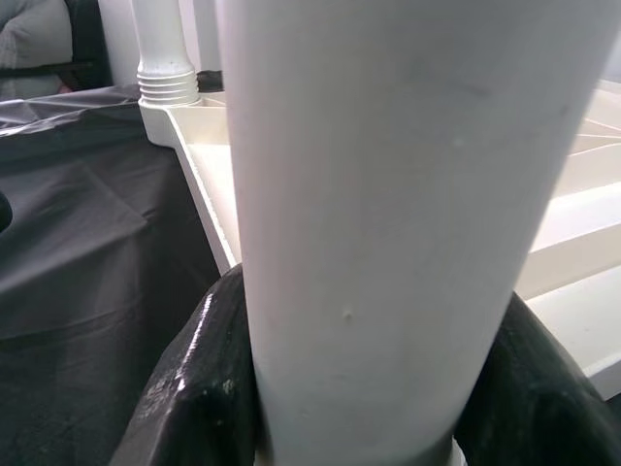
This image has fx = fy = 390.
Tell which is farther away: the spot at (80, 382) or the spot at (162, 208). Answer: Between the spot at (162, 208) and the spot at (80, 382), the one that lies farther from the camera is the spot at (162, 208).
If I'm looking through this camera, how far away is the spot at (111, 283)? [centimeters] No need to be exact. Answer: The spot at (111, 283) sits 21 centimeters from the camera.
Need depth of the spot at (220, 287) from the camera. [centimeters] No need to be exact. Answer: From the viewpoint of this photo, the spot at (220, 287) is 7 centimeters away.
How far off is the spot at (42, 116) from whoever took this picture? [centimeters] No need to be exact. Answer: From where the picture was taken, the spot at (42, 116) is about 39 centimeters away.
